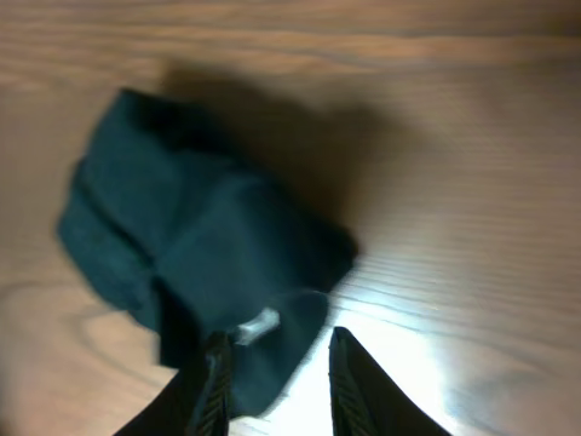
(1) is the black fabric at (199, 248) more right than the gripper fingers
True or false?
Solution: false
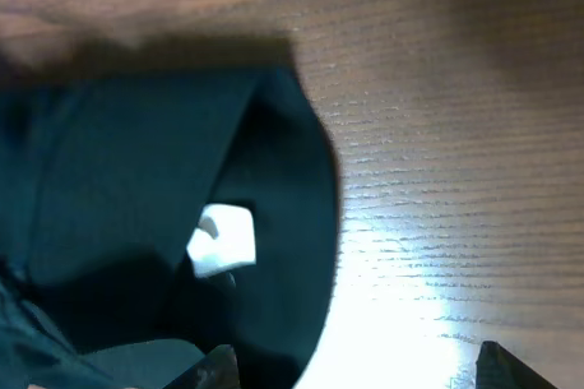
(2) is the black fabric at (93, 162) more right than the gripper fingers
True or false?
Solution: false
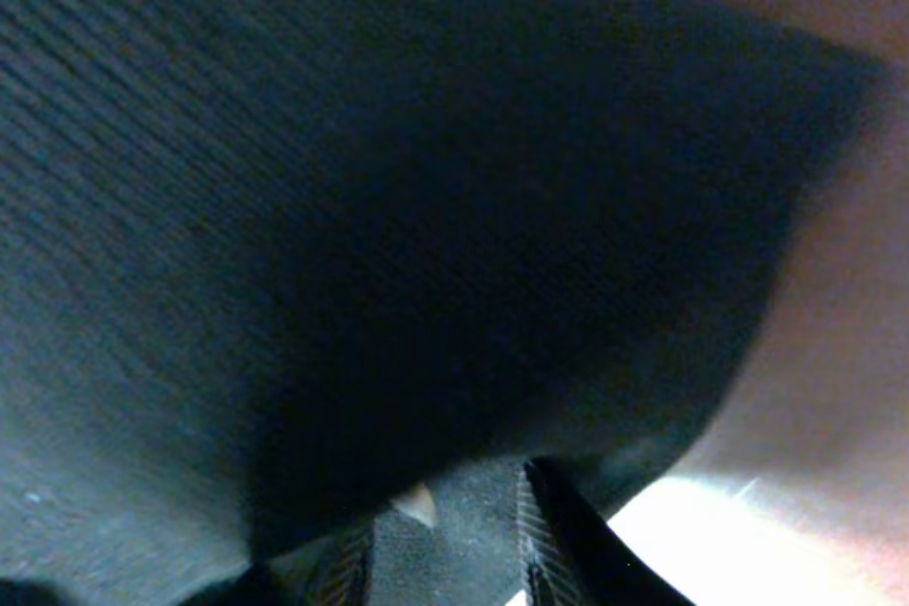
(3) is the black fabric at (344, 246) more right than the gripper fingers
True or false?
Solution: false
